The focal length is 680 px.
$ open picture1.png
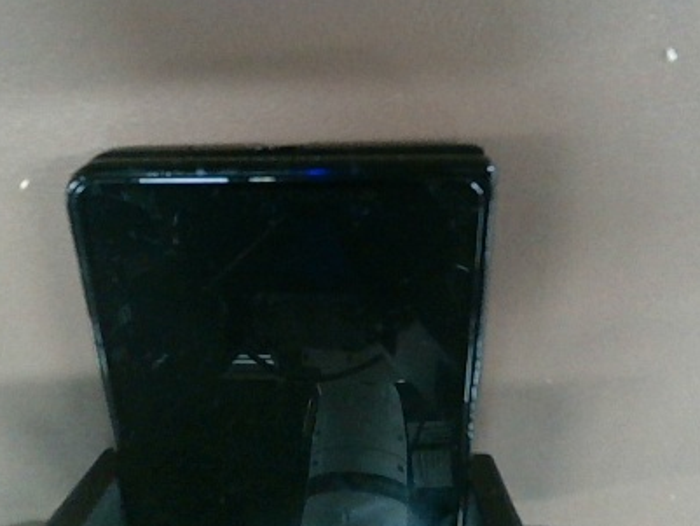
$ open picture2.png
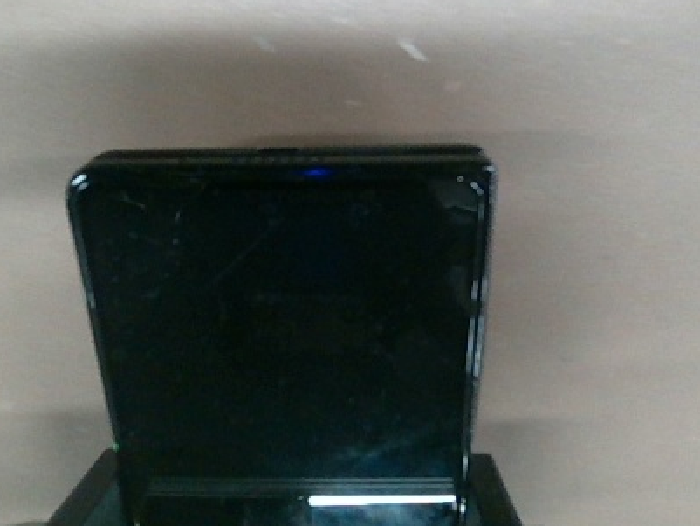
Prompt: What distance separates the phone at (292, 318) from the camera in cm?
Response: 11.7 centimetres.

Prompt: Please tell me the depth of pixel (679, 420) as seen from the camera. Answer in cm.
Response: 16.0 centimetres.

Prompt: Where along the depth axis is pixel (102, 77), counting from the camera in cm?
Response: 13.1 centimetres.

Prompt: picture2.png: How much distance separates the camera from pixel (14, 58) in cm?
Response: 12.9 centimetres.

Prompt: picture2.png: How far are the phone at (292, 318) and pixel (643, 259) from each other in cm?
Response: 7.9 centimetres.

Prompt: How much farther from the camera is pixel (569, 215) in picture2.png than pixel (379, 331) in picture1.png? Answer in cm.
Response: 2.4 centimetres.

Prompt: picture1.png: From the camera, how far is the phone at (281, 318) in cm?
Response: 11.6 centimetres.

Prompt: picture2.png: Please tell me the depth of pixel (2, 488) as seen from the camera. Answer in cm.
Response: 16.3 centimetres.

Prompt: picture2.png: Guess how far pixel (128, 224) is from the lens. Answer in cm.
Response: 11.0 centimetres.

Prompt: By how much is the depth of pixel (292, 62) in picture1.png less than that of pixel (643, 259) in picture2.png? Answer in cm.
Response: 3.6 centimetres.

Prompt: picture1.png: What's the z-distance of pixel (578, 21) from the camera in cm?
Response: 10.8 centimetres.

